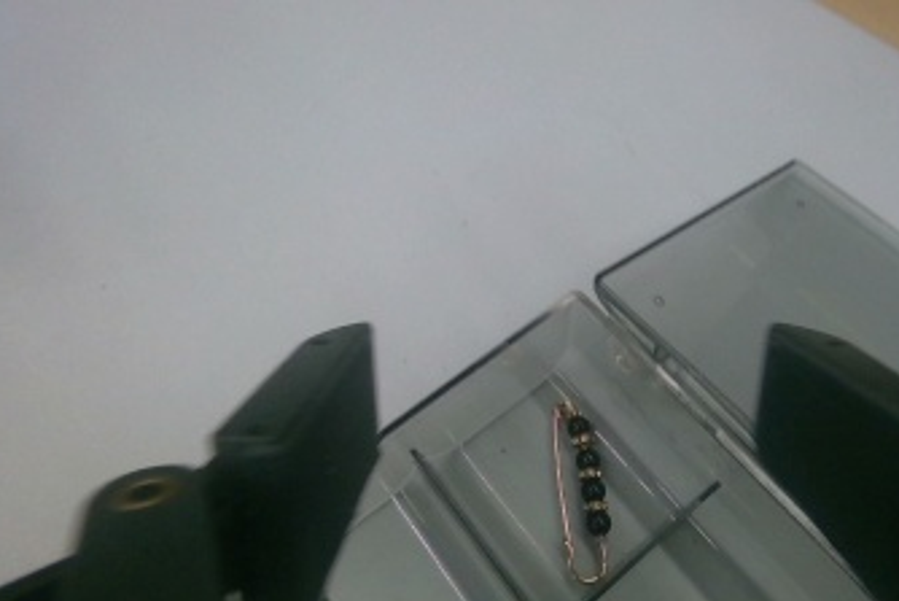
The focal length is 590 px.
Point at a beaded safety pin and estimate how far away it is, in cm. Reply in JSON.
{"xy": [569, 421], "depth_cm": 18.8}
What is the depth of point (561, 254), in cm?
22.3
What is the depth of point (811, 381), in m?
0.084
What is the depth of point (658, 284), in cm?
21.5
